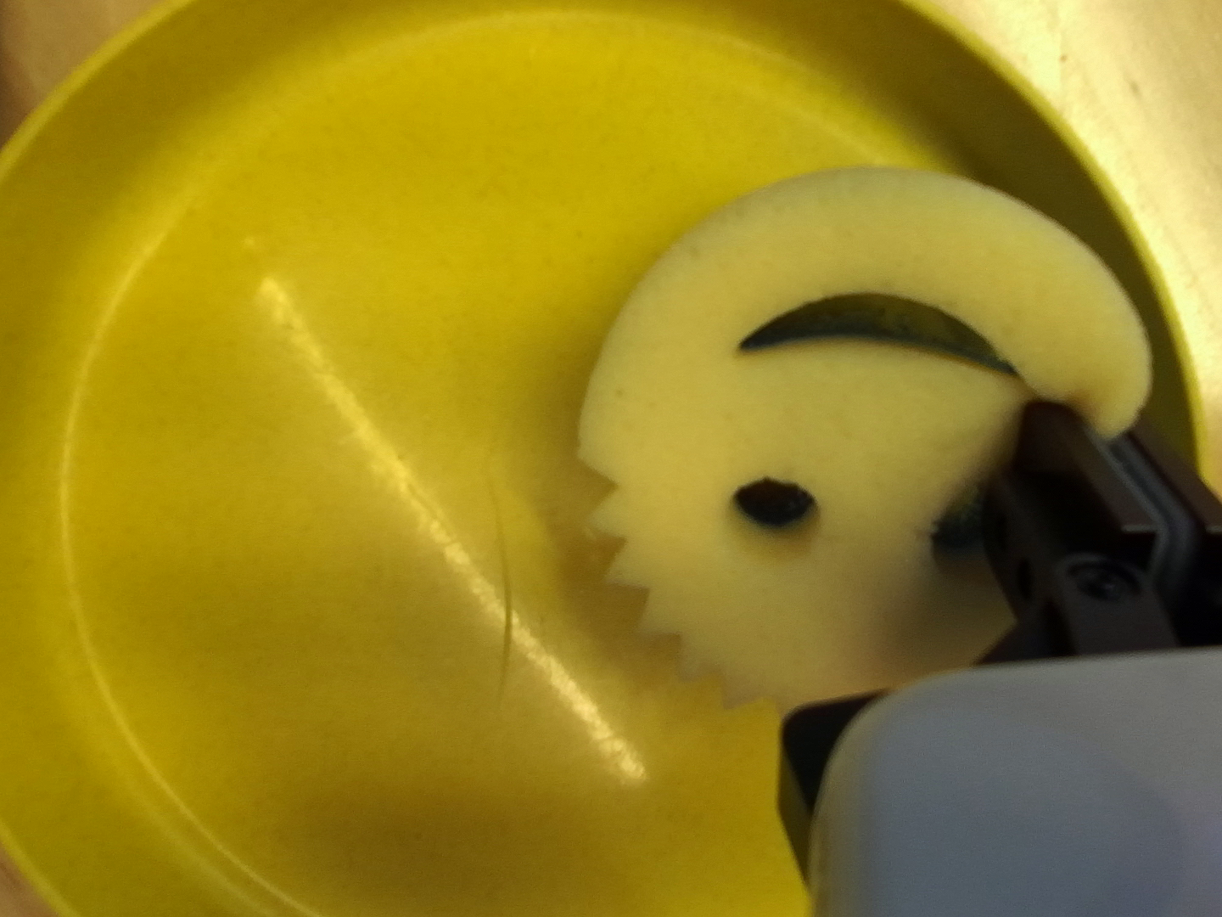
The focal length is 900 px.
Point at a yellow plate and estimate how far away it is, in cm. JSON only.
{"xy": [294, 510], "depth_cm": 18.9}
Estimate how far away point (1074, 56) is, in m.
0.19
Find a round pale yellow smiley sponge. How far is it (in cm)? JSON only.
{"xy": [854, 408], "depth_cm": 14.8}
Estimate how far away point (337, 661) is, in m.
0.20
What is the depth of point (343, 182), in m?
0.18
